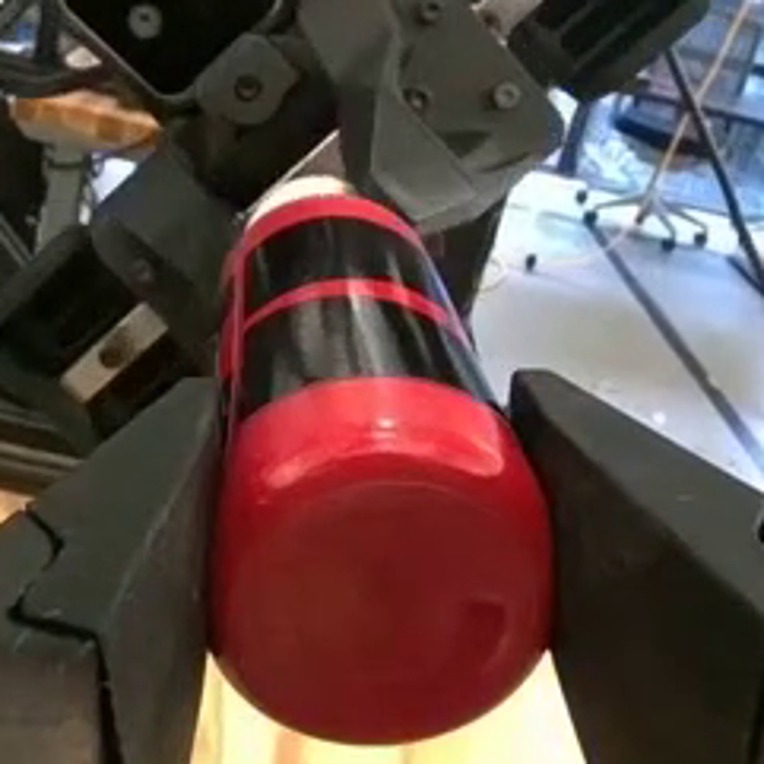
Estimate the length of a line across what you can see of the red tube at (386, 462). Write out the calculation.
Real size ≈ 2.6 cm
Endpoints: (226, 462), (524, 462)
Size in pixels = 524 - 226 = 298 px
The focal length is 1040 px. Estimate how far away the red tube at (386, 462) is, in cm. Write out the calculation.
Distance from the camera = focal length * real size / size in pixels = 1040 * 2.6 / 298 = 9.1 cm
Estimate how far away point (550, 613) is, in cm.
9.1
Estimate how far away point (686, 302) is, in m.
4.235
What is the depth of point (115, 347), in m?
0.252
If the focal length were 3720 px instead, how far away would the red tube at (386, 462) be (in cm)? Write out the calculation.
Distance from the camera = focal length * real size / size in pixels = 3720 * 2.6 / 298 = 32.5 cm
